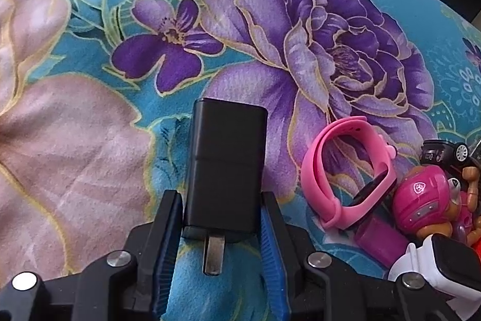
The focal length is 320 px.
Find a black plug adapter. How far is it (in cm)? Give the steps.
Pixel: (228, 133)
Edges: (217, 274), (231, 102)
Apparent size = sqrt((231 - 217)^2 + (274 - 102)^2) = 173 px
Real size: about 7.0 cm
Distance = focal length * real size / apparent size = 320 * 7.0 / 173 = 12.9 cm
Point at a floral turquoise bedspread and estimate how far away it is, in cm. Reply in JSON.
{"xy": [14, 126], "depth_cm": 13.8}
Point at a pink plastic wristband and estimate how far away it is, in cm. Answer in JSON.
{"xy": [317, 189], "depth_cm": 13.8}
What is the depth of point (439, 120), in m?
0.196
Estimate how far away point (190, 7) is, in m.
0.203
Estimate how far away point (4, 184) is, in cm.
12.4
